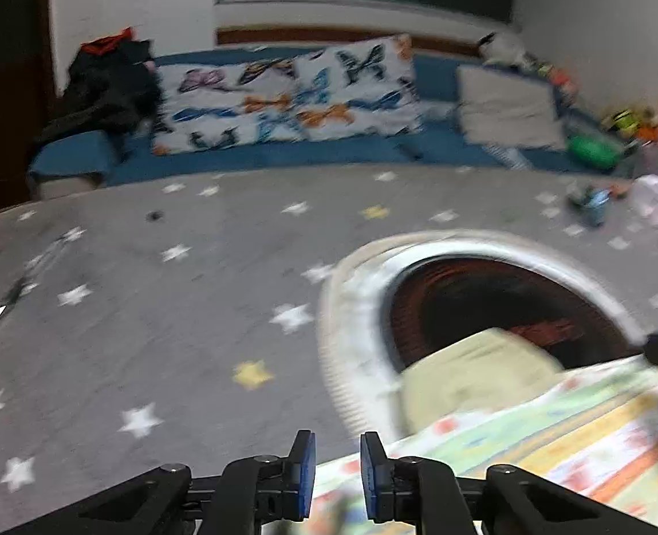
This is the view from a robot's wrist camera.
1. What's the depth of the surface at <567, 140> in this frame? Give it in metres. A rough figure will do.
Approximately 1.99 m.
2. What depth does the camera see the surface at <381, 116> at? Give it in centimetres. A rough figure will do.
Approximately 184 cm.
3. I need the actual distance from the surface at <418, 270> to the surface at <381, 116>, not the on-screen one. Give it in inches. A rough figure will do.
Approximately 64 in.
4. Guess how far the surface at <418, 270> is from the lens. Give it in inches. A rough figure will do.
Approximately 15 in.
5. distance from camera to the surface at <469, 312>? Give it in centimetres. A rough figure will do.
Approximately 33 cm.
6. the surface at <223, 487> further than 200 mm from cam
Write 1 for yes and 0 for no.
0
